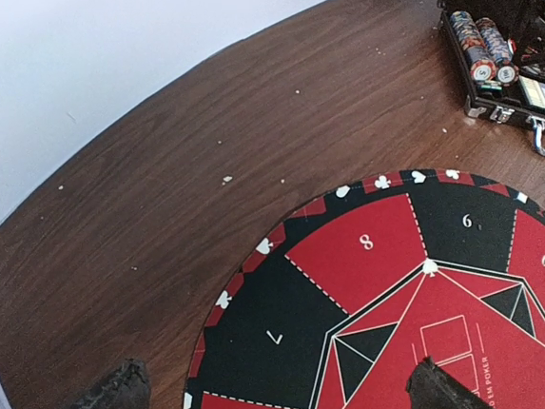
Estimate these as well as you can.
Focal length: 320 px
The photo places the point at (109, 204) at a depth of 32 centimeters.
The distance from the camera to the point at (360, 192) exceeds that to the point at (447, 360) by 7 centimeters.
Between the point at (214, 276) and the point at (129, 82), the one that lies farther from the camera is the point at (129, 82).
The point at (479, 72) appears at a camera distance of 33 centimeters.
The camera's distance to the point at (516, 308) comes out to 24 centimeters.
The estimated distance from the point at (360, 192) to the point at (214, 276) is 16 centimeters.
